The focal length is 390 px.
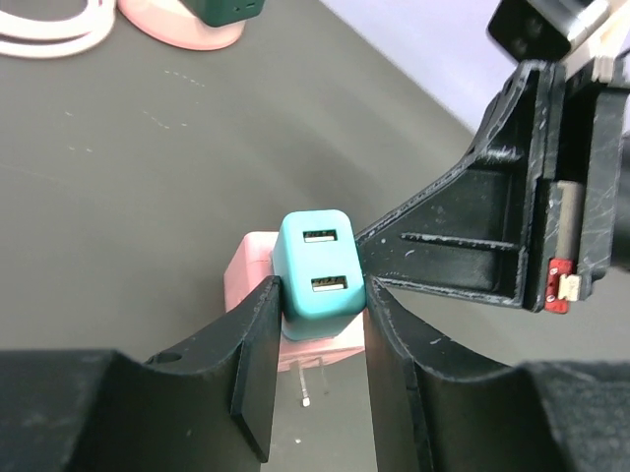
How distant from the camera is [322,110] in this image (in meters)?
0.326

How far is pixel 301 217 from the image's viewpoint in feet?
0.450

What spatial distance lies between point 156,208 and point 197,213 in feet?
0.078

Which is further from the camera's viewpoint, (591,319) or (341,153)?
(591,319)

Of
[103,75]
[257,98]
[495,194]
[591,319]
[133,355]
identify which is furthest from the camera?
[591,319]

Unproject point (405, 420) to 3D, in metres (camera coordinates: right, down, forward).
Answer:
(0.016, 0.034, 0.070)

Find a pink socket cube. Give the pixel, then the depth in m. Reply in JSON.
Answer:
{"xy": [247, 271], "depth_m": 0.171}

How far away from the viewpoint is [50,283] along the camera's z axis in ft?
0.619

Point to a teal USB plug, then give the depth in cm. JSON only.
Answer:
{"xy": [316, 271], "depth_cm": 13.0}

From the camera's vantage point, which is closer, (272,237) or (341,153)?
(272,237)

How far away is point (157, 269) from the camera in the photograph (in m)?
0.213

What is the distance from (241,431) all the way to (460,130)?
0.389 m

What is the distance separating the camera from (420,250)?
170 millimetres

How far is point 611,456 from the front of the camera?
0.028 metres

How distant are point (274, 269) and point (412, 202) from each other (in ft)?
0.221

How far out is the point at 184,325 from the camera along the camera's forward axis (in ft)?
0.674

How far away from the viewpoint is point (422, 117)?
0.381m

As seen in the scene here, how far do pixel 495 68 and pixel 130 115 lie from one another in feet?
1.207

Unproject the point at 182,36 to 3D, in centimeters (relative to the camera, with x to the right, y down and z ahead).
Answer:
(-10.2, -14.9, 28.3)
